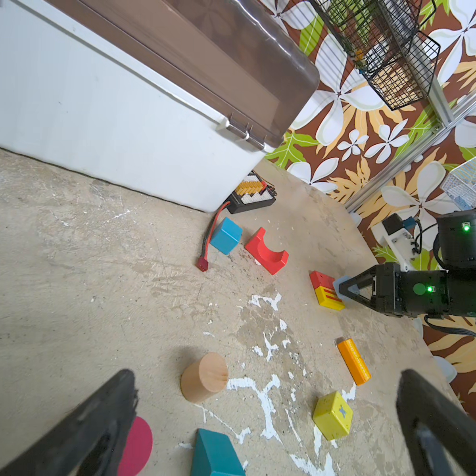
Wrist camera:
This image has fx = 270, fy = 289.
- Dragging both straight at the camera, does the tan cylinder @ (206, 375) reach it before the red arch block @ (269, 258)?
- yes
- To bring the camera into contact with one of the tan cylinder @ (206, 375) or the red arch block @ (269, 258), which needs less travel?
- the tan cylinder
